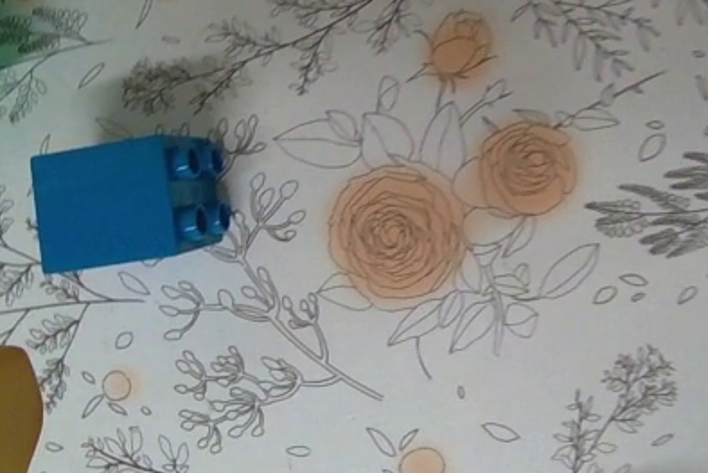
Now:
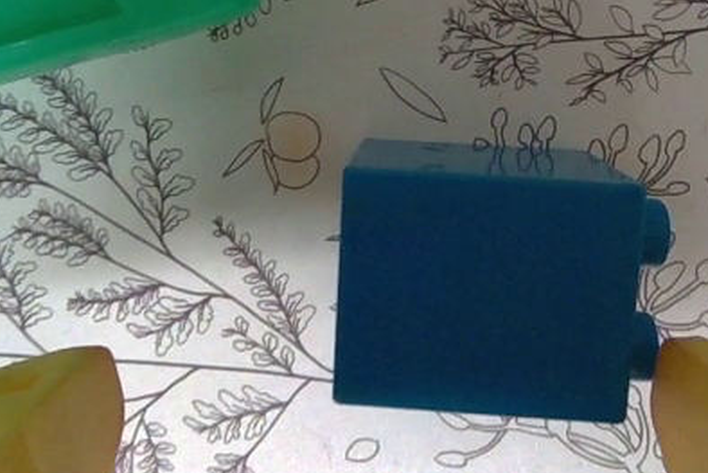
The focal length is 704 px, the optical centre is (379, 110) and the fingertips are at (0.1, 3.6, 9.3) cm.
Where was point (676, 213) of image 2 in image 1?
[262, 161]
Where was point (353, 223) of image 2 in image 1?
[39, 183]
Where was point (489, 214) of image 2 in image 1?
[96, 164]
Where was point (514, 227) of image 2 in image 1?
[108, 167]
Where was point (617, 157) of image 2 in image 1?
[224, 137]
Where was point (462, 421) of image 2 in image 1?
[173, 310]
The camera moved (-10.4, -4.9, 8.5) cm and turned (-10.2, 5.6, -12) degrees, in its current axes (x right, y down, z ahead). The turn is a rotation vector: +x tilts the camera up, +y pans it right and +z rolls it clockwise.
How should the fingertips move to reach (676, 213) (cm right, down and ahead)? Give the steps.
Same point in image 1: (262, 161)
Lens distortion: small
Without the rotation = (262, 161) rotated by (10.2, -5.6, 12) degrees = (194, 2)
Disparity in x = 194 - 676 = -482 px
Pixels from centre = 194 - 379 = -185 px
Depth = (focal length * move right - pixels from centre * move ahead) / disparity = (704 * (-10.4) - (-185) * 8.5) / (-482) = (-7321.6 - (-1572.5)) / (-482) = -5749.1 / (-482) = 11.9 cm
Right of the camera = (x - centre x) * depth / focal length = (676 - 379) * 11.9 / 704 = 5.0 cm
Down from the camera = (y - centre y) * depth / focal length = (213 - 110) * 11.9 / 704 = 1.7 cm
Offset = (right, down, depth) - fingertips = (5.0, 1.7, 11.9) - (0.1, 3.6, 9.3) = (4.9, -1.9, 2.6) cm
Between the fingers? no
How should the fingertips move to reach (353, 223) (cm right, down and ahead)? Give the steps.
Same point in image 1: (39, 183)
Lens distortion: small
Without the rotation = (39, 183) rotated by (10.2, -5.6, 12) degrees = (-48, -26)
Disparity in x = -48 - 353 = -401 px
Pixels from centre = -48 - 379 = -427 px
Depth = (focal length * move right - pixels from centre * move ahead) / disparity = (704 * (-10.4) - (-427) * 8.5) / (-401) = (-7321.6 - (-3629.5)) / (-401) = -3692.1 / (-401) = 9.2 cm
Right of the camera = (x - centre x) * depth / focal length = (353 - 379) * 9.2 / 704 = -0.3 cm
Down from the camera = (y - centre y) * depth / focal length = (223 - 110) * 9.2 / 704 = 1.5 cm
Offset = (right, down, depth) - fingertips = (-0.3, 1.5, 9.2) - (0.1, 3.6, 9.3) = (-0.4, -2.1, -0.1) cm
Between the fingers? no
